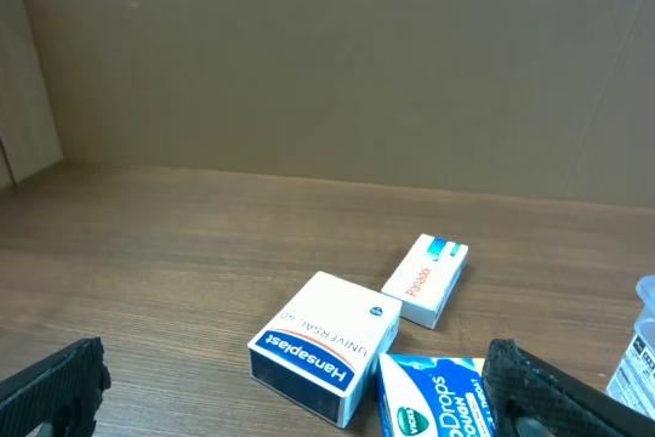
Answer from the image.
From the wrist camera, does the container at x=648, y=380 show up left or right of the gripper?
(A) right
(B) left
(A) right
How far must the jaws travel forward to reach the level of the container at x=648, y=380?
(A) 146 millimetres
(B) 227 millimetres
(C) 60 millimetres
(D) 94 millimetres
(D) 94 millimetres
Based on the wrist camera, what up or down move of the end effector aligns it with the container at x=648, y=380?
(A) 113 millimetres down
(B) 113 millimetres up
(A) 113 millimetres down
